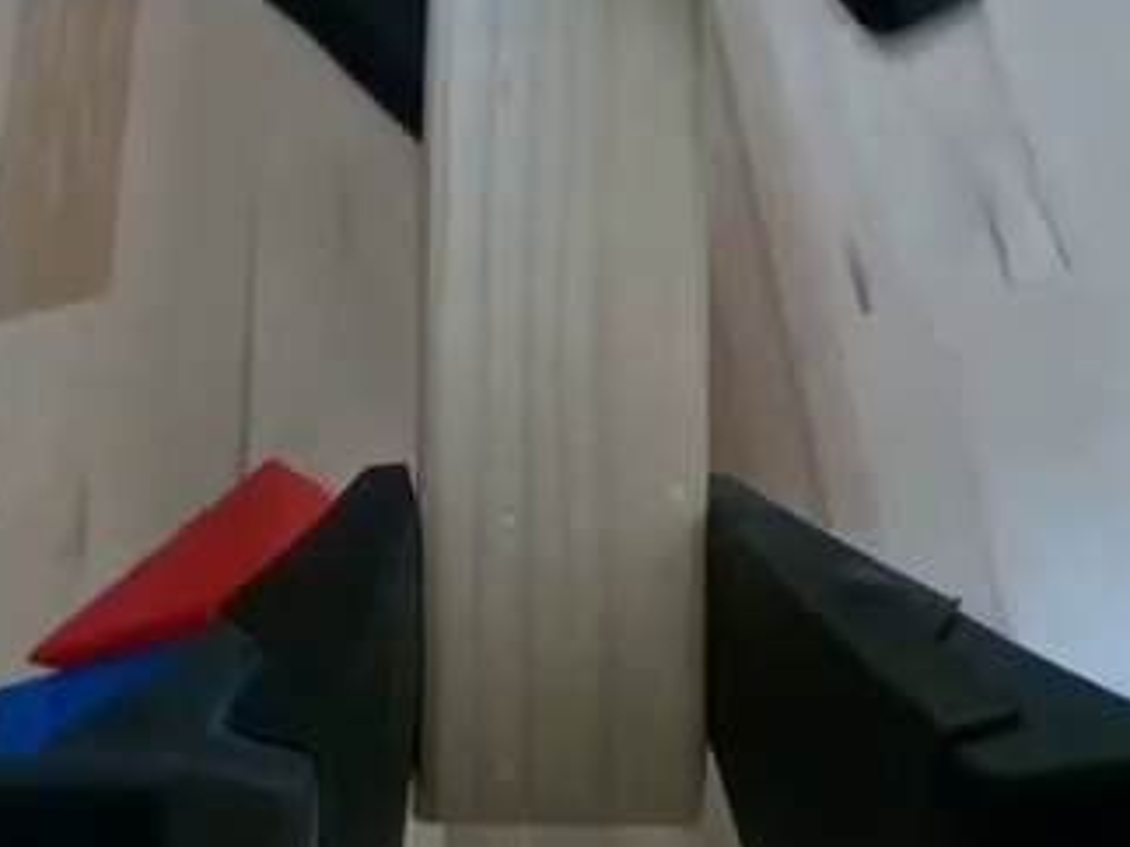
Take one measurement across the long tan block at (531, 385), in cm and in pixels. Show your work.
Real size ≈ 2.4 cm
Endpoints: (425, 385), (704, 385)
Size in the image = 704 − 425 = 279 px
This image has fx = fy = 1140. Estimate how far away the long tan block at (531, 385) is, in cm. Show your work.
Distance from the camera = focal length × real size / size in the image = 1140 × 2.4 / 279 = 9.8 cm
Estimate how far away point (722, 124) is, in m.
0.254
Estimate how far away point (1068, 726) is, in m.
0.060
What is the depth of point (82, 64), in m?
0.344
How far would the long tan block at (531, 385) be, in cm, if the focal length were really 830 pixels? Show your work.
Distance from the camera = focal length × real size / size in the image = 830 × 2.4 / 279 = 7.1 cm
